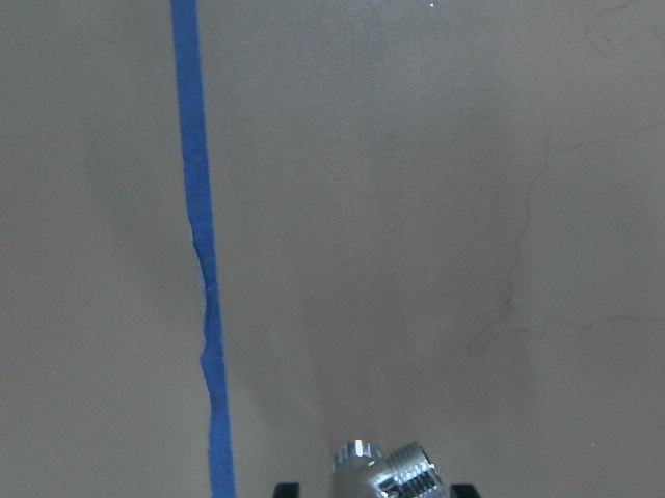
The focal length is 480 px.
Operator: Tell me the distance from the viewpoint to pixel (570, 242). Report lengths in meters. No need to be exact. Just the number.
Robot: 0.19
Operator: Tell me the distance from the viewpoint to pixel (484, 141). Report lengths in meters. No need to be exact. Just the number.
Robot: 0.19
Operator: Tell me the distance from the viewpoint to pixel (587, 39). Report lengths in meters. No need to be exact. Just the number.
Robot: 0.19
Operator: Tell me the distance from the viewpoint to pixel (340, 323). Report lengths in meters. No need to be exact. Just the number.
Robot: 0.19
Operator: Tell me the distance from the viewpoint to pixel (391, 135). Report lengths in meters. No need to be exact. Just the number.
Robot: 0.19
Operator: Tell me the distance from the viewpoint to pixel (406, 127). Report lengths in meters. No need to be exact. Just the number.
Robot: 0.19
